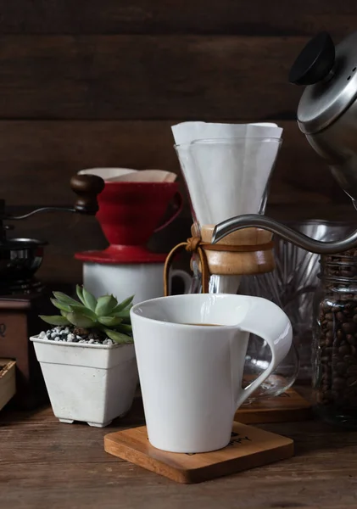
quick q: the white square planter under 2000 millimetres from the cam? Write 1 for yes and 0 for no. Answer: 1
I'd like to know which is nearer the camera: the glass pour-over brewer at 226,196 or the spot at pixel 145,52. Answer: the glass pour-over brewer at 226,196
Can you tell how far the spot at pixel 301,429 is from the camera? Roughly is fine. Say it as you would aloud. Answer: nine hundred ten millimetres
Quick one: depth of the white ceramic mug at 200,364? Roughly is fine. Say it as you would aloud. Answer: seven hundred ninety-six millimetres
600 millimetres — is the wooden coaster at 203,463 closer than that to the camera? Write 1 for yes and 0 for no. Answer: 0
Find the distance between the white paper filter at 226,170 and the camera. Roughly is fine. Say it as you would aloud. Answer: nine hundred fourteen millimetres
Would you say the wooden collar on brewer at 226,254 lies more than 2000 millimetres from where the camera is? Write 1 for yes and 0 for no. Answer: 0
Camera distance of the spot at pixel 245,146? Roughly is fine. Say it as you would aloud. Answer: nine hundred twelve millimetres
